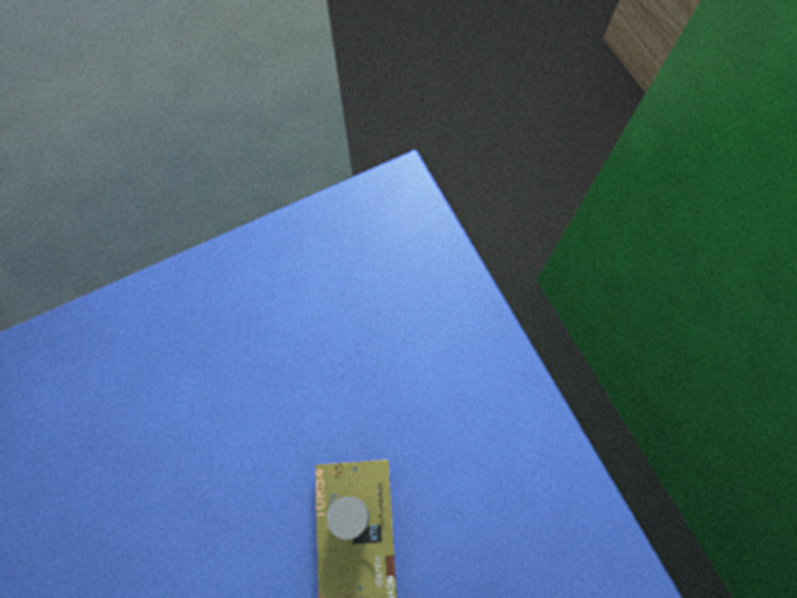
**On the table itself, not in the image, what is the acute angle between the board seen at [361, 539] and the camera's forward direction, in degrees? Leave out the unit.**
3

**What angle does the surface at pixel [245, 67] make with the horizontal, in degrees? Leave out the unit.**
90

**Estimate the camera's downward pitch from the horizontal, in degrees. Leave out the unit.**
71

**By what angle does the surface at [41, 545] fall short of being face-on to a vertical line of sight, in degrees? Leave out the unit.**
0

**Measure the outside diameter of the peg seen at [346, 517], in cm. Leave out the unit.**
2.7

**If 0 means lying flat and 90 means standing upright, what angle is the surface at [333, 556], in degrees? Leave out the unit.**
1

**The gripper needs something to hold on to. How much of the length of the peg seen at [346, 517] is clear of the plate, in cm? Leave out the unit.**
3.2

